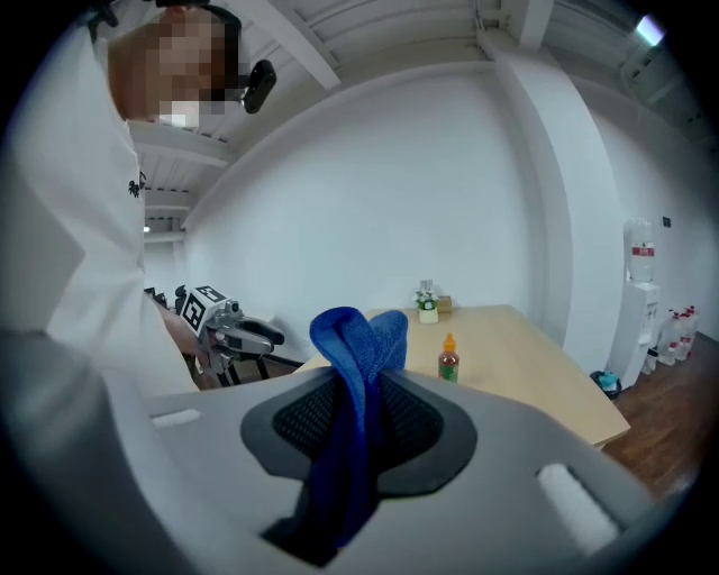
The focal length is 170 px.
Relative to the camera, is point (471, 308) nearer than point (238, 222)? yes
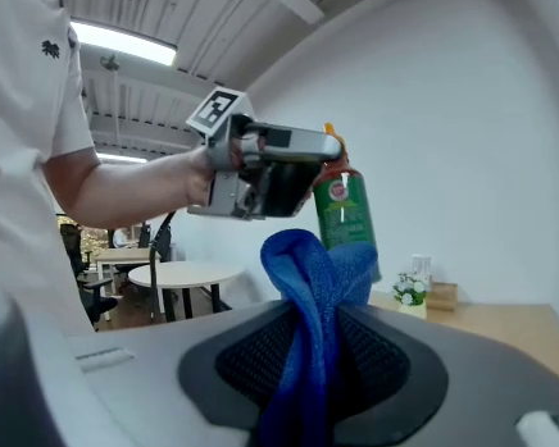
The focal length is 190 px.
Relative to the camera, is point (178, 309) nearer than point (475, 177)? no
